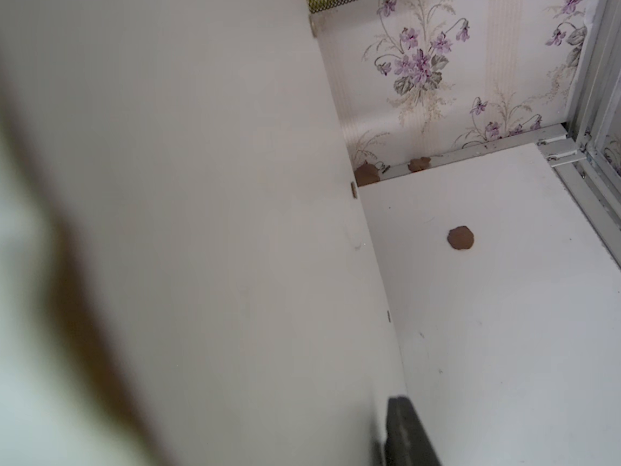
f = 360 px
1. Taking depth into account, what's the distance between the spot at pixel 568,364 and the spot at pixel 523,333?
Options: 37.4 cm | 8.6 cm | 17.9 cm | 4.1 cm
4.1 cm
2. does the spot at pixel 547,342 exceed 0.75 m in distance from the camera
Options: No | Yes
No
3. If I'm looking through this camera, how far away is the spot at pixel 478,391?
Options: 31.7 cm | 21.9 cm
31.7 cm
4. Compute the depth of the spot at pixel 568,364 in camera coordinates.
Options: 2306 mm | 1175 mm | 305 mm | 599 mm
305 mm
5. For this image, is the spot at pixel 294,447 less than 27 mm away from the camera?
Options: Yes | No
No
